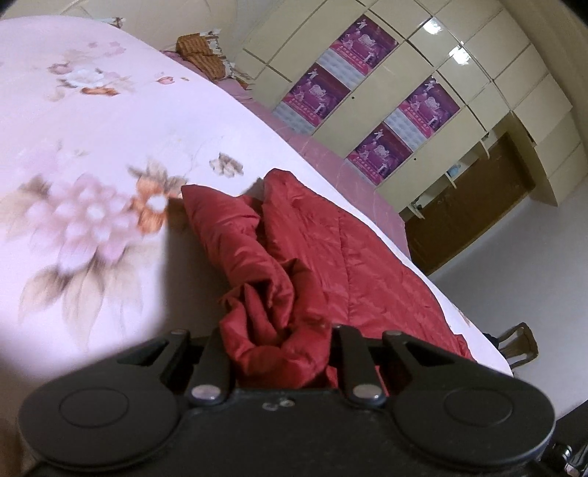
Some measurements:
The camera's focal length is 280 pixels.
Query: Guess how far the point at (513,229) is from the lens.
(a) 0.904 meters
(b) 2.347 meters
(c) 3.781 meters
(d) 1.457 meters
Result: (b)
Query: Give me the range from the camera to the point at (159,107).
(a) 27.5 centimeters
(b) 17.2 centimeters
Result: (a)
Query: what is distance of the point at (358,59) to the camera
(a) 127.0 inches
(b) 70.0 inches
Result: (b)
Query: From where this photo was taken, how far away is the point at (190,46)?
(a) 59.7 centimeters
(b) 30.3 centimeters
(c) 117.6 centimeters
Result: (c)
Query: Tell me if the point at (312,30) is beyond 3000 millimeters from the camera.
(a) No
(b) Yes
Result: (a)
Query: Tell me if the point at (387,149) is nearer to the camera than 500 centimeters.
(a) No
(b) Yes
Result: (b)
